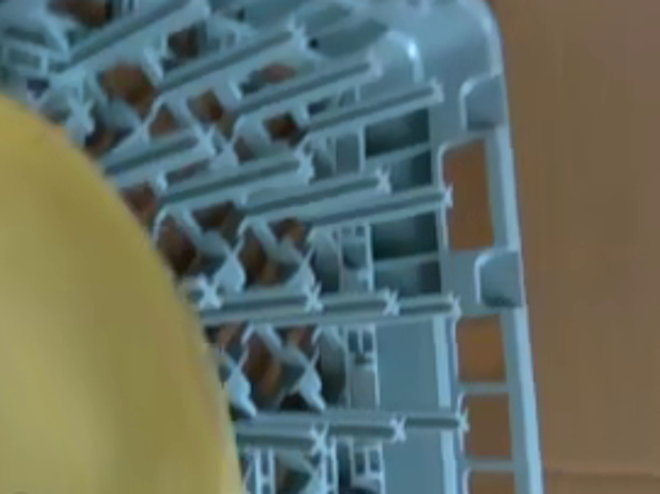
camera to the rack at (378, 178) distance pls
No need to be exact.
40 cm
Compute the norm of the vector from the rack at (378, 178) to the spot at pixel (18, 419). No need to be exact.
27 cm
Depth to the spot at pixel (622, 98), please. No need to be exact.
62 cm
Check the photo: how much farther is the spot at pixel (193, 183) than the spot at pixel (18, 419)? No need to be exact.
20 cm
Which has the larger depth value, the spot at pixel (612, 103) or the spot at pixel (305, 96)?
The spot at pixel (612, 103)
